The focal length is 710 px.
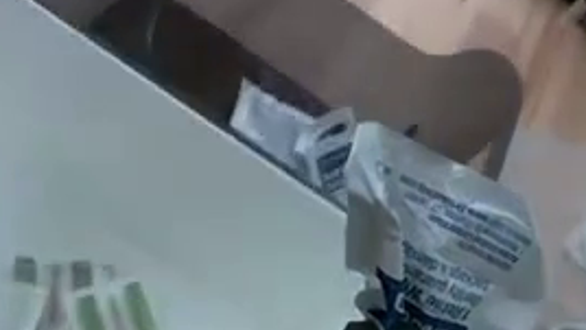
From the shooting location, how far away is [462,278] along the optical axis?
103 millimetres

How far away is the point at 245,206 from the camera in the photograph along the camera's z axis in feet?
0.81

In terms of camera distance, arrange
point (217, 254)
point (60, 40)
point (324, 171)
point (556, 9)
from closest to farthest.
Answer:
point (60, 40) → point (217, 254) → point (324, 171) → point (556, 9)

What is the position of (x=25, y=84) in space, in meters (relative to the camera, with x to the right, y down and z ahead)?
(-0.093, -0.027, 0.253)

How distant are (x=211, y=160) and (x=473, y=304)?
149 millimetres

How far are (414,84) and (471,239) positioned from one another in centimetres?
26.0

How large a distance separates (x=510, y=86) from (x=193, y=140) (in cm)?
16.1

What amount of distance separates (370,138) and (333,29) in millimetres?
261

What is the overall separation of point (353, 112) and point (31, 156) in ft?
0.55

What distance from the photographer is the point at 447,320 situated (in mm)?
102

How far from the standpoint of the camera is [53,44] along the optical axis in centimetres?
23.6

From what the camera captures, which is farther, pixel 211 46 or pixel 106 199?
pixel 211 46

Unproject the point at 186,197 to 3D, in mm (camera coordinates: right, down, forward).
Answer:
(-38, 12, 257)

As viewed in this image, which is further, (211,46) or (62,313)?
(211,46)

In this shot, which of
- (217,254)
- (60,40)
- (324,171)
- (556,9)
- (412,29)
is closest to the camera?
(60,40)

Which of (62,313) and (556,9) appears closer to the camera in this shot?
(62,313)

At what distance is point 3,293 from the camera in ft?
0.81

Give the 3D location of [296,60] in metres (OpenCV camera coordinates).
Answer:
(0.002, -0.053, 0.375)

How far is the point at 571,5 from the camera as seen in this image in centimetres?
55.5

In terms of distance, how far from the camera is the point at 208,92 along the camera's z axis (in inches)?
13.94

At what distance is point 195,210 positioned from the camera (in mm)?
259

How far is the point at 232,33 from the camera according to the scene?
380 millimetres

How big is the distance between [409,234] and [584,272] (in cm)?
33.2
